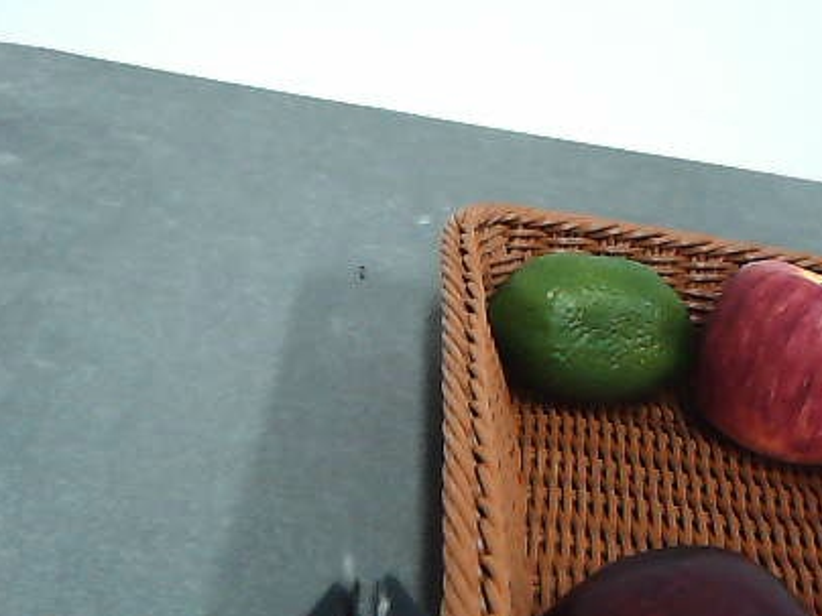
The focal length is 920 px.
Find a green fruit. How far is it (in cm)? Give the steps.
Position in the image: (589, 326)
Opposite edges: (590, 255), (590, 399)
Apparent size = 399 - 255 = 144 px
True size: about 5.5 cm
Distance = focal length * true size / apparent size = 920 * 5.5 / 144 = 35.1 cm
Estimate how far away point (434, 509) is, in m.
0.322
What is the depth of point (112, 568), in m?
0.278
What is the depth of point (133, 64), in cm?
72.0
